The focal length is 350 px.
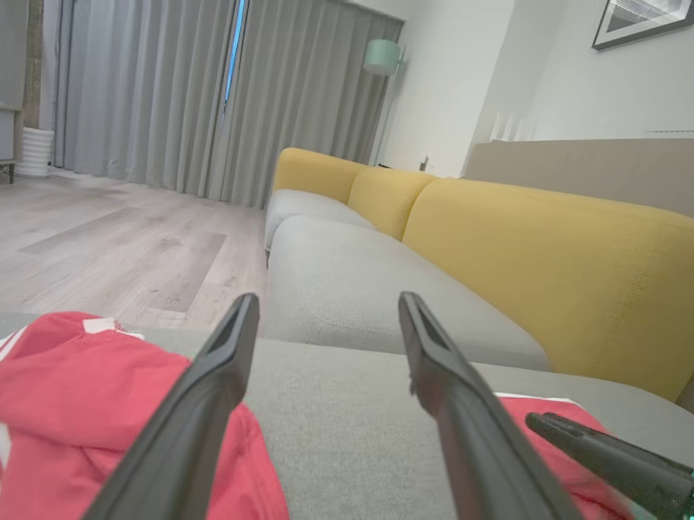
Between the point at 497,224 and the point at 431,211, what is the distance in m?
0.460

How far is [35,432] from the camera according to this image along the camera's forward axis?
0.584 ft

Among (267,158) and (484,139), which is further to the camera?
(267,158)

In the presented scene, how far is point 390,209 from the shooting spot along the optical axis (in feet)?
6.329

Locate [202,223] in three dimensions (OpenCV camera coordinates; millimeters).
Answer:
(-1006, -254, 2430)

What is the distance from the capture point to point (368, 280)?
815 mm

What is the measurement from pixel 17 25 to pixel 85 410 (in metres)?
3.630

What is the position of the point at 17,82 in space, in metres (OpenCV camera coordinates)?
(-2.486, -1.354, 2.486)

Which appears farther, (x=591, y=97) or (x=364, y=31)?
(x=364, y=31)

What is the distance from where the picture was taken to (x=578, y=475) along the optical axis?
246 mm

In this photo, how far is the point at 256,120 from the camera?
11.176ft

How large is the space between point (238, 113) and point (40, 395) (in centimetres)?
359.3

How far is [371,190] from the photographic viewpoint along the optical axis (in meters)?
2.315

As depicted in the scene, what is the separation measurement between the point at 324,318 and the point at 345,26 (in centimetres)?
356.9

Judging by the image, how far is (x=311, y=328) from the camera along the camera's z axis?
2.065 feet

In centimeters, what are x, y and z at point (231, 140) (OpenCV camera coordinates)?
(-111.1, -115.3, 339.8)

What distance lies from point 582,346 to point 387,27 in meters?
3.627

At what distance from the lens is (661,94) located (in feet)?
4.285

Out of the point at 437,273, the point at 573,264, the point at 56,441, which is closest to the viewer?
the point at 56,441

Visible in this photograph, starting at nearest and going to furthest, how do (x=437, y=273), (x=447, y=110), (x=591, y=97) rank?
(x=437, y=273), (x=591, y=97), (x=447, y=110)

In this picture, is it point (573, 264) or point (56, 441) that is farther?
point (573, 264)

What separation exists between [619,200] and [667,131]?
0.385 metres

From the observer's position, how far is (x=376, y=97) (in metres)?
3.604
